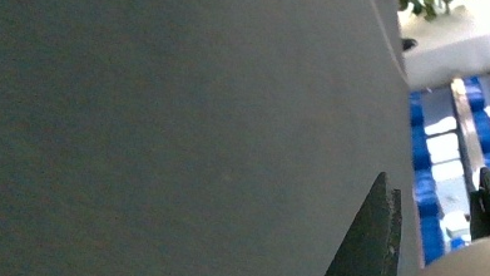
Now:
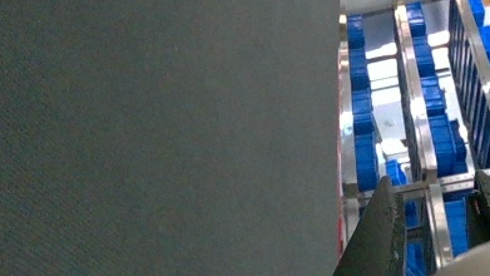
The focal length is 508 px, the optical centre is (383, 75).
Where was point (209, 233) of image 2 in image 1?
out of view
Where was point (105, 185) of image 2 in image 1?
out of view
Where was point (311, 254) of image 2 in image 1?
out of view
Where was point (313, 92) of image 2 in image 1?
hidden
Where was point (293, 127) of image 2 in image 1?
hidden
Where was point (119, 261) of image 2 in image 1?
out of view
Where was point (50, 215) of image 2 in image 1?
out of view
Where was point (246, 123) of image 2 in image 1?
out of view
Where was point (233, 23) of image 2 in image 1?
[323, 169]
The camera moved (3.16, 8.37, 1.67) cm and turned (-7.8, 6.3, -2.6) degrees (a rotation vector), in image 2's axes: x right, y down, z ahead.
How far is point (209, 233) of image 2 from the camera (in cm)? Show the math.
In image 1: out of view, so can't triangulate
Depth ≈ 41.2 cm
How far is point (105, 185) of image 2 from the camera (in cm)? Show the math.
In image 1: out of view, so can't triangulate
Depth ≈ 29.9 cm
